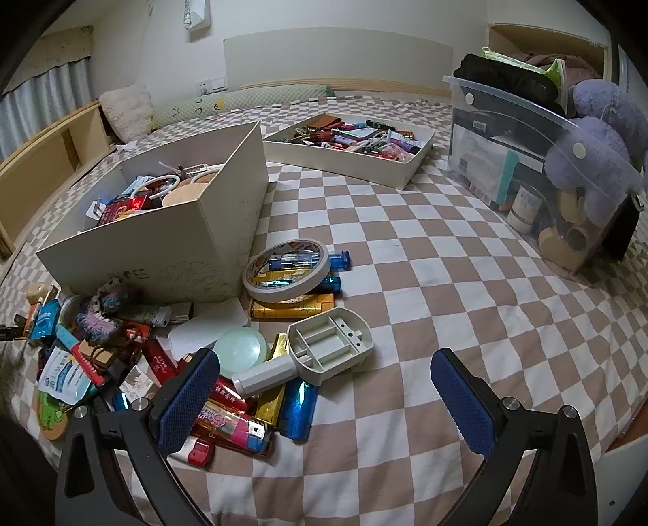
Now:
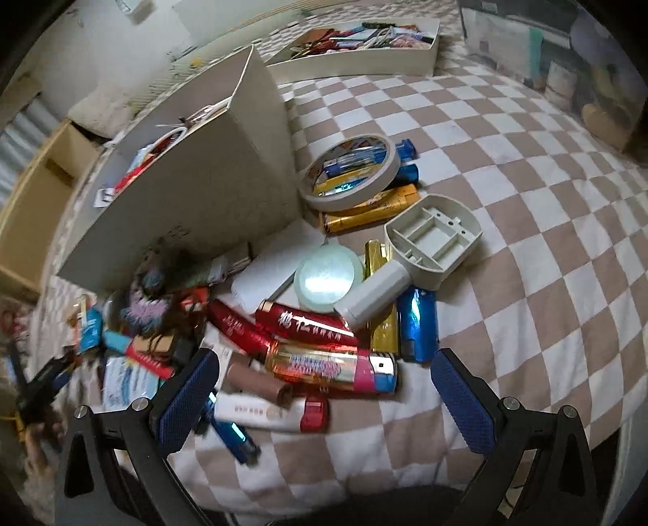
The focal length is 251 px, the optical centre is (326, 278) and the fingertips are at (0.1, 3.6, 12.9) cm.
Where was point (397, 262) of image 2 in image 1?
[290, 357]
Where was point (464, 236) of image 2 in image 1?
[356, 348]
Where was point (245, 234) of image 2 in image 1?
[191, 296]
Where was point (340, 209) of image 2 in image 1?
[266, 301]
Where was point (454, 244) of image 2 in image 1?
[345, 353]
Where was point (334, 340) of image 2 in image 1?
[229, 400]
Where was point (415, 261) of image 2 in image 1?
[304, 359]
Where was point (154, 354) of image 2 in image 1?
[93, 361]
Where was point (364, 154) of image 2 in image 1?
[305, 257]
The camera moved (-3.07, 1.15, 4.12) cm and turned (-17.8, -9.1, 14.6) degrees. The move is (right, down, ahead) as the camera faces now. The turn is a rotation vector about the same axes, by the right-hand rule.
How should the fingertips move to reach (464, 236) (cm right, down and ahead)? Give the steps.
Match in image 1: (356, 348)
Lens distortion: too large to triangulate
Estimated depth ~ 13.6 cm
Right of the camera ~ 8.5 cm
Down from the camera ~ -2.6 cm
From the fingertips = (right, down, depth) - fingertips = (8.5, -2.6, 13.6) - (0.1, 3.6, 12.9) = (8.4, -6.2, 0.7) cm
Between the fingers? no
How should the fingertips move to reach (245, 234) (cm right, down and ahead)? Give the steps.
Match in image 1: (191, 296)
Lens distortion: too large to triangulate
Estimated depth ~ 20.2 cm
Right of the camera ~ -6.9 cm
Down from the camera ~ -3.8 cm
From the fingertips = (right, down, depth) - fingertips = (-6.9, -3.8, 20.2) - (0.1, 3.6, 12.9) = (-7.0, -7.4, 7.3) cm
Between the fingers? no
